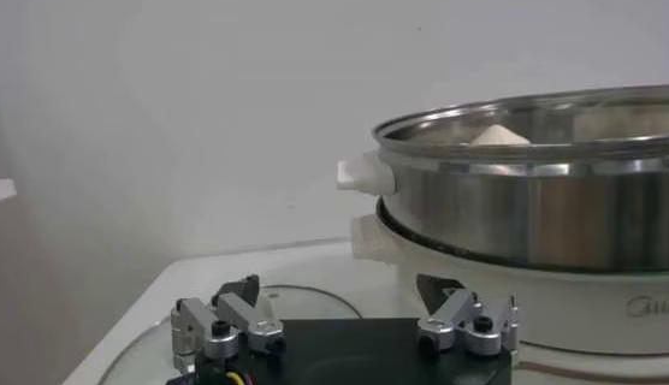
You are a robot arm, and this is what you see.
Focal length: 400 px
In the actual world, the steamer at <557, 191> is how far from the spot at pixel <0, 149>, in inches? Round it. 33 inches
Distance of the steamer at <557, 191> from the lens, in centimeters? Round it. 21 centimeters
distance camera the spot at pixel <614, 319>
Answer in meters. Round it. 0.23 meters
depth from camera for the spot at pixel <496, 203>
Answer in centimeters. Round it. 23 centimeters
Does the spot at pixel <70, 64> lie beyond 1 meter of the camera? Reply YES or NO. NO
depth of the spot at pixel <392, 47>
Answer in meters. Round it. 0.61 meters
